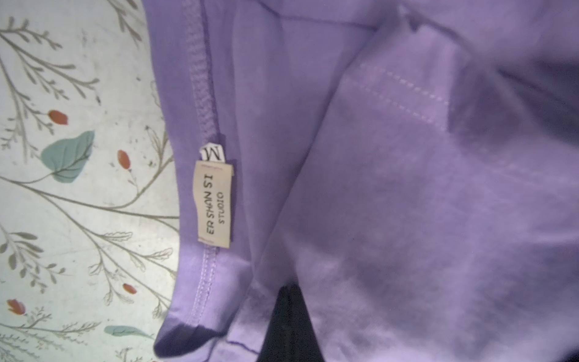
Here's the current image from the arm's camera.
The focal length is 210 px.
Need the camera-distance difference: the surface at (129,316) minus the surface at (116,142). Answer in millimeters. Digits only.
32
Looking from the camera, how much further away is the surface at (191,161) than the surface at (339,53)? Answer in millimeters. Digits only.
20
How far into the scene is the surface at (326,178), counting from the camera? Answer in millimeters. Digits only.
79
